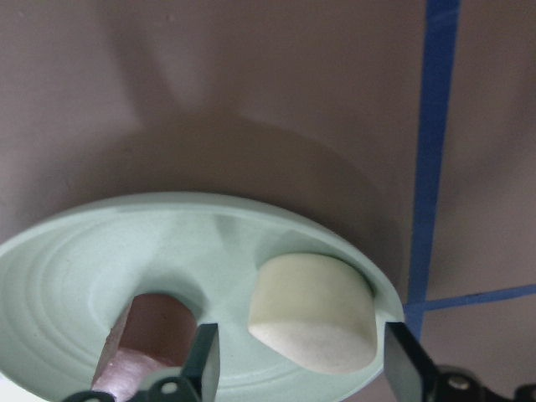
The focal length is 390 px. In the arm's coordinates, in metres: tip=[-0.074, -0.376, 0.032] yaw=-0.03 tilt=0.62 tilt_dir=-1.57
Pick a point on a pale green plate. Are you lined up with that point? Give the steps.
Pale green plate: pixel (196, 247)
Going straight down, the gripper lands at: (300, 341)
Offset right in the picture: about -0.043 m
Offset up in the picture: about 0.024 m
Picture right, in the arm's axes = (cos(yaw), sin(yaw)) = (cos(-0.03), sin(-0.03)) = (1.000, -0.030)
Picture up, in the arm's axes = (-sin(yaw), cos(yaw)) = (0.030, 1.000)
Move = offset right * picture right + offset up * picture up = -0.043 * (1.000, -0.030) + 0.024 * (0.030, 1.000) = (-0.042, 0.025) m
Goal = tip + move = (-0.074, -0.376) + (-0.042, 0.025) = (-0.116, -0.351) m
Length of the move = sqrt((-0.042)^2 + 0.025^2) = 0.049 m
Lined up (within 0.02 m)? 0.049 >= 0.02, so no
